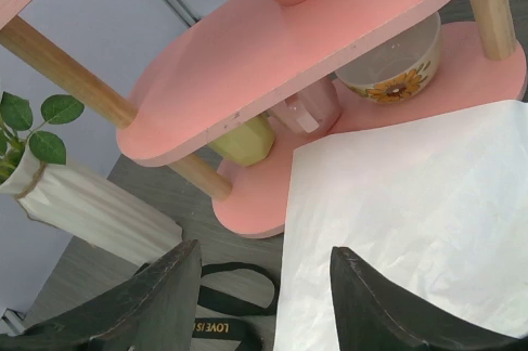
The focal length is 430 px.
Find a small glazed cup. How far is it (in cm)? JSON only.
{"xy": [394, 70], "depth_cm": 40.9}
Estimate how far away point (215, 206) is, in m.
0.560
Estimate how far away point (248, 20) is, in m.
0.406
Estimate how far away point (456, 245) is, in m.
0.382
